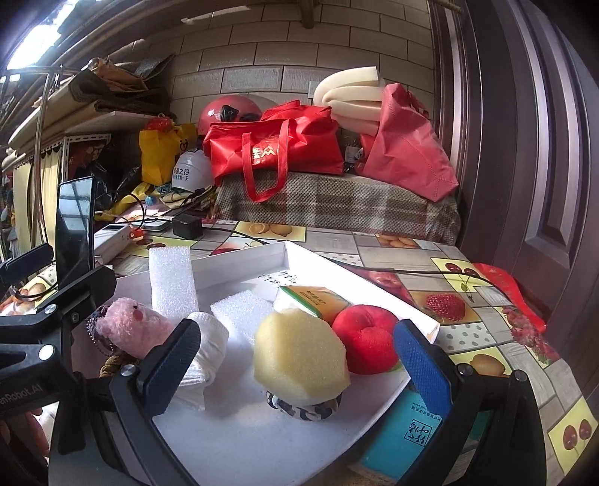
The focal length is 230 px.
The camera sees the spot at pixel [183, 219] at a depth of 448 millimeters.
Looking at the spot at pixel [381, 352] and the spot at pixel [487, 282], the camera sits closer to the spot at pixel [381, 352].
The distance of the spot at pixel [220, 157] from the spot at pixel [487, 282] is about 718 millimeters.
